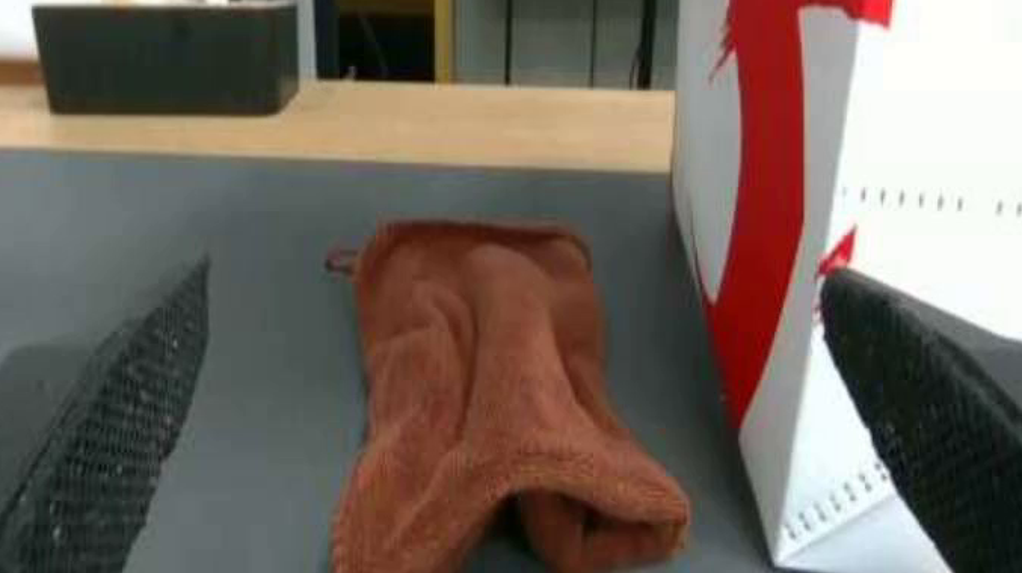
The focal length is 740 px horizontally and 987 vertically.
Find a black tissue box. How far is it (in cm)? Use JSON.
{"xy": [113, 61], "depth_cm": 71.3}
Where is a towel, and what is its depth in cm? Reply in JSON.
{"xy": [480, 327], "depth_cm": 28.4}
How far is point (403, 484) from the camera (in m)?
0.22
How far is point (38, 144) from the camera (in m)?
0.64
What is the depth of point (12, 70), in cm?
84.8
